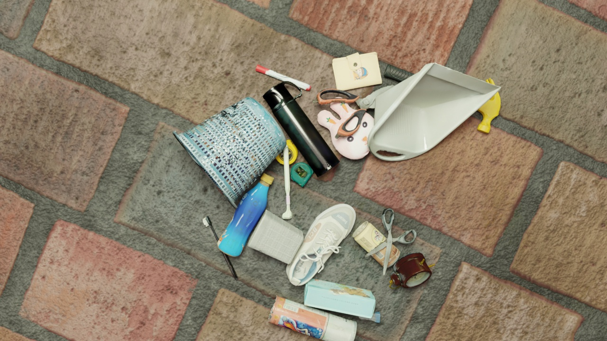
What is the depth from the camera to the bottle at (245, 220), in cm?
108.4
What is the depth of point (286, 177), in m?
1.08
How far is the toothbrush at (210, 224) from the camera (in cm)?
111.5
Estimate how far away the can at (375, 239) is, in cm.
108.9
